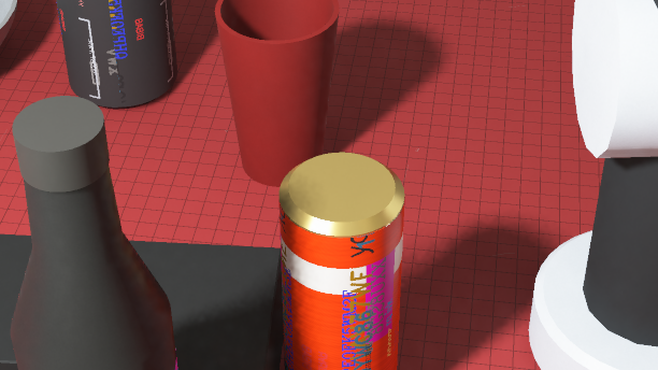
distance the cup near (277, 71) to the bottle near (85, 283): 10.4 in
the bottle near (85, 283) distance to camera: 17.7 in
the cup near (277, 71)/the point at (646, 227) farther from lens: the cup near (277, 71)
how much farther the point at (249, 69) is than the can near (341, 287): 5.6 in
est. distance the point at (249, 69) to the can near (341, 287): 7.2 in
